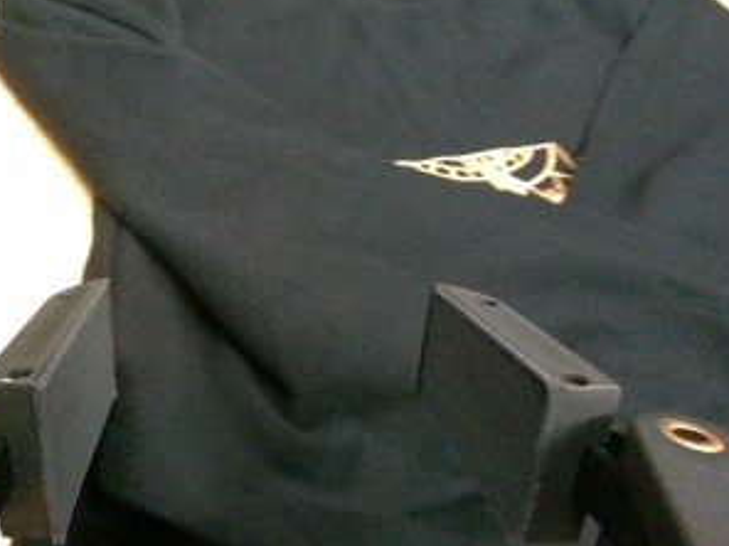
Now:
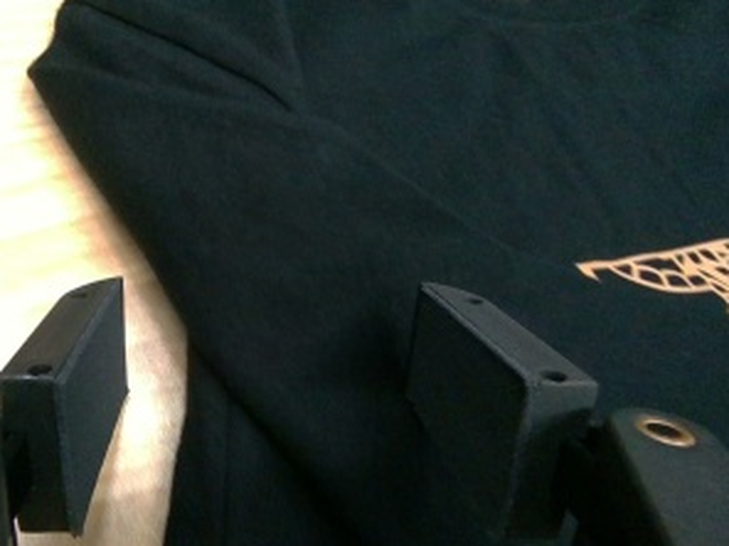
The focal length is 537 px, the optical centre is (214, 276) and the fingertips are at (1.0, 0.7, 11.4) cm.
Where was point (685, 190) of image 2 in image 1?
[480, 116]
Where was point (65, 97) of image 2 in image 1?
[1, 47]
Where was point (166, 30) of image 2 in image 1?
[77, 1]
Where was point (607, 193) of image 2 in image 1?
[419, 117]
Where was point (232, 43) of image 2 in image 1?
[127, 8]
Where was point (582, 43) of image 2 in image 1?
[414, 17]
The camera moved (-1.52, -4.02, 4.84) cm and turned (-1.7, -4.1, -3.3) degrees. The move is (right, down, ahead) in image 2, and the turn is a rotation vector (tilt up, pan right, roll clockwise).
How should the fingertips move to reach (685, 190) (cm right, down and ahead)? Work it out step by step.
In image 1: (480, 116)
Lens distortion: small
Without the rotation = (480, 116) rotated by (1.7, 4.1, 3.3) degrees = (542, 109)
Disparity in x = 542 - 685 = -143 px
Pixels from centre = 542 - 214 = 328 px
Depth = (focal length · move right - pixels from centre · move ahead) / disparity = (537 · (-1.52) - 328 · 4.84) / (-143) = (-816.24 - 1587.52) / (-143) = -2403.76 / (-143) = 16.8 cm
Right of the camera ≈ 14.9 cm
Down from the camera ≈ -2.7 cm
Offset = (right, down, depth) - fingertips = (14.9, -2.7, 16.8) - (1.0, 0.7, 11.4) = (13.9, -3.4, 5.4) cm
Between the fingers? no
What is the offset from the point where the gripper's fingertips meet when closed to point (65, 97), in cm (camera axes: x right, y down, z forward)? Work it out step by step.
In image 1: (1, 47)
Lens distortion: small
Without the rotation = (1, 47) rotated by (1.7, 4.1, 3.3) degrees = (55, 23)
Disparity in y = 23 - 97 = -74 px
Pixels from centre = 23 - 276 = -253 px
Depth = (focal length · move down - pixels from centre · move ahead) / disparity = (537 · (-4.02) - (-253) · 4.84) / (-74) = (-2158.74 - (-1224.52)) / (-74) = -934.22 / (-74) = 12.6 cm
Right of the camera = (x - centre x) · depth / focal length = (65 - 214) · 12.6 / 537 = -3.5 cm
Down from the camera = (y - centre y) · depth / focal length = (97 - 276) · 12.6 / 537 = -4.2 cm
Offset = (right, down, depth) - fingertips = (-3.5, -4.2, 12.6) - (1.0, 0.7, 11.4) = (-4.5, -4.9, 1.2) cm
Between the fingers? no
